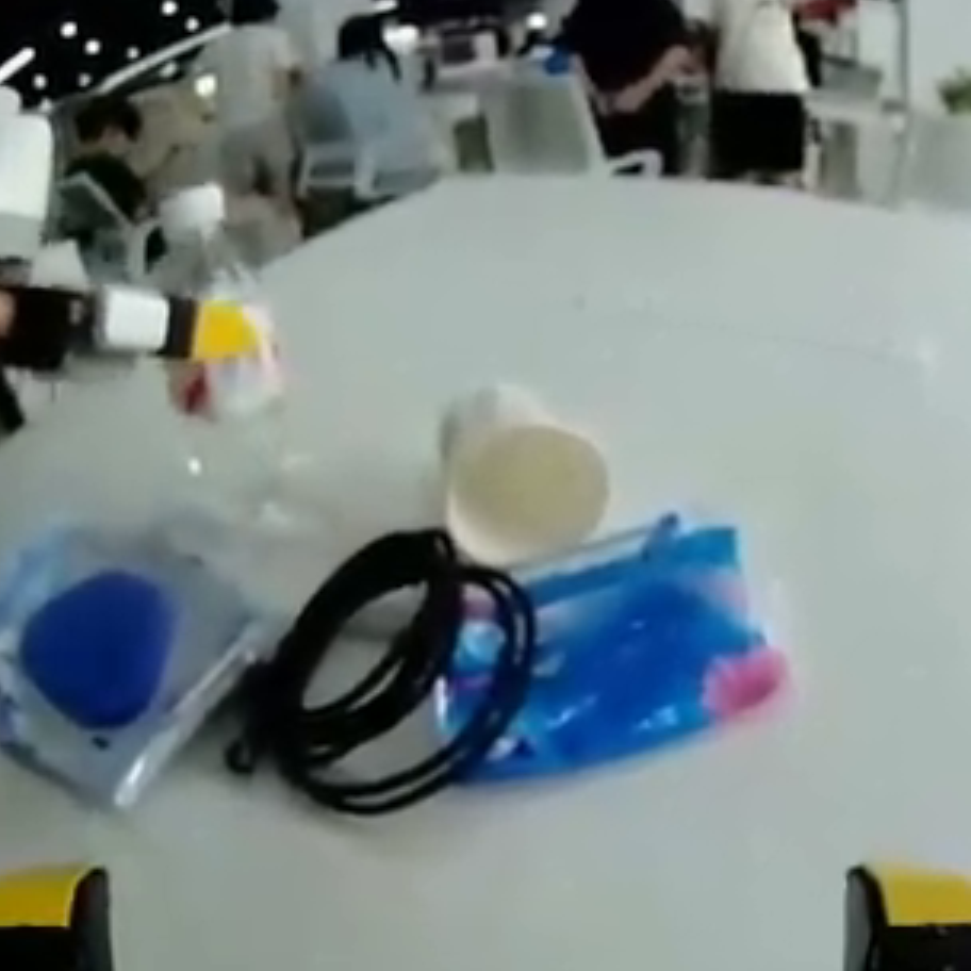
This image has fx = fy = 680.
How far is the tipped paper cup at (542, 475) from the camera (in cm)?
29.0
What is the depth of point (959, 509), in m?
0.290
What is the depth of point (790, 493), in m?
0.315
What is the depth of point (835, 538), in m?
0.288
